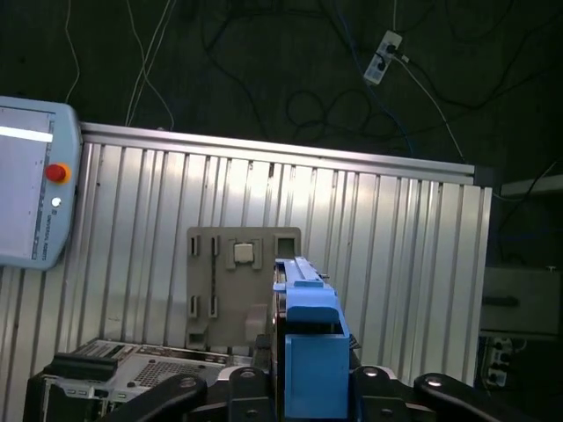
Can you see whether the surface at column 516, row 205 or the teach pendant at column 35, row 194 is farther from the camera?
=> surface at column 516, row 205
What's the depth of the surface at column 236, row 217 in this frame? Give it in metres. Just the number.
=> 0.646
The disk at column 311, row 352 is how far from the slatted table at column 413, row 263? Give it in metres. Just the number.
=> 0.588
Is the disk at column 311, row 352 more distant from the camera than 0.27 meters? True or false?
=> False
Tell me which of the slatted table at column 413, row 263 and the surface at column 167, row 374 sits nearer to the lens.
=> surface at column 167, row 374
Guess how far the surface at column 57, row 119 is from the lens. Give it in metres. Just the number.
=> 0.607
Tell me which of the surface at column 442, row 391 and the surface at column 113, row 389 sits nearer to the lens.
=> surface at column 442, row 391
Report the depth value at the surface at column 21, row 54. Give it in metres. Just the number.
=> 1.518
